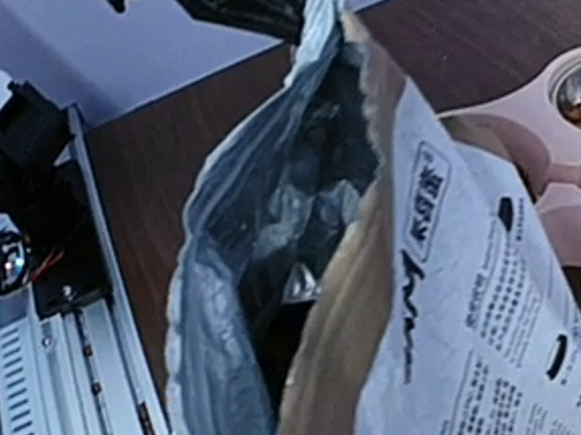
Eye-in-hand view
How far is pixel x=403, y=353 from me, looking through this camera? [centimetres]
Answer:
Pixel x=403, y=353 sits about 17.0 centimeters away.
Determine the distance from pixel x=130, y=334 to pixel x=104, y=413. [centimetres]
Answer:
Just about 6.9 centimeters.
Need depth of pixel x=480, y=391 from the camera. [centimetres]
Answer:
The depth is 19.6 centimeters.
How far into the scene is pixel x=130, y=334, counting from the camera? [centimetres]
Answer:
It's 52.5 centimeters away.
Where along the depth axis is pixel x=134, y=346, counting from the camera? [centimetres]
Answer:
The depth is 51.7 centimeters.
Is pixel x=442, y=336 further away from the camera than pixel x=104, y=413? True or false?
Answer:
false
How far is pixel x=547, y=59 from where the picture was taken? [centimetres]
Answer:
Pixel x=547, y=59 sits about 63.6 centimeters away.
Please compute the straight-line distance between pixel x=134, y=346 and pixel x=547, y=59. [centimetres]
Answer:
46.8 centimeters or so.
